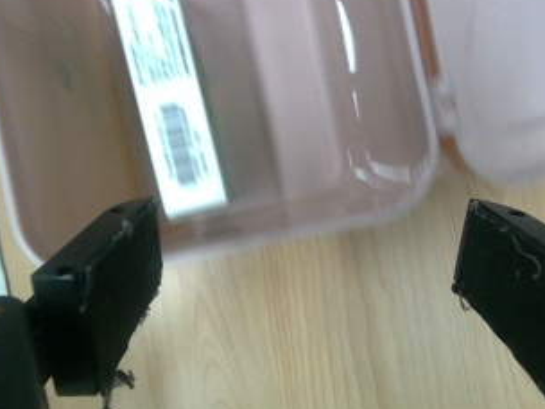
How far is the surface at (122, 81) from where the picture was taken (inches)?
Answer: 10.1 in
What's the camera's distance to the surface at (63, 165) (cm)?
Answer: 17.8 cm
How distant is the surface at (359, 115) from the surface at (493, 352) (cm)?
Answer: 19.6 cm
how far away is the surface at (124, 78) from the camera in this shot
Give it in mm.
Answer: 255 mm
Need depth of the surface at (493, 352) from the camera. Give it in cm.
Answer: 28.1 cm
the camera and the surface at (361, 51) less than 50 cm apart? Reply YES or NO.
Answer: YES
